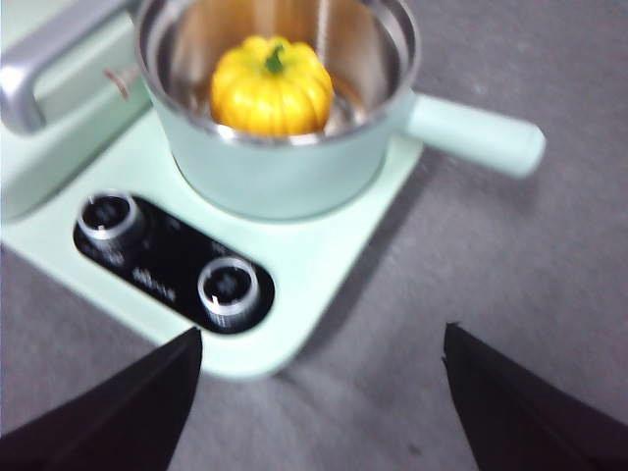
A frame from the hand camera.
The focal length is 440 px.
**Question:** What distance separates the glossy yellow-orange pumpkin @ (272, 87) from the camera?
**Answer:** around 275 mm

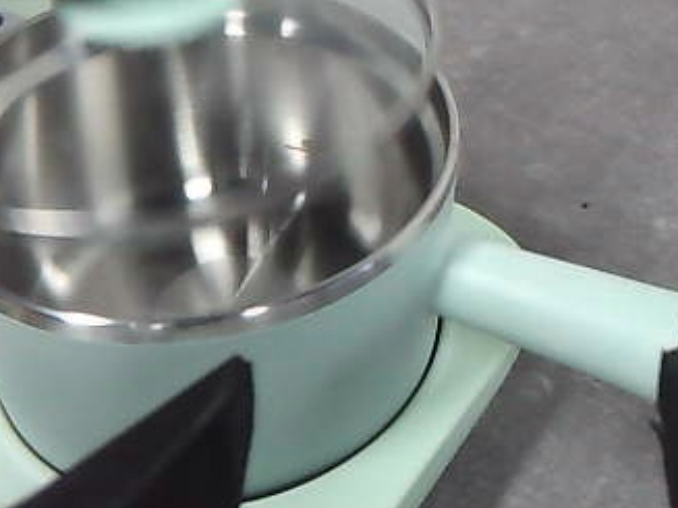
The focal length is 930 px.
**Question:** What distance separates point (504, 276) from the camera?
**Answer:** around 270 mm

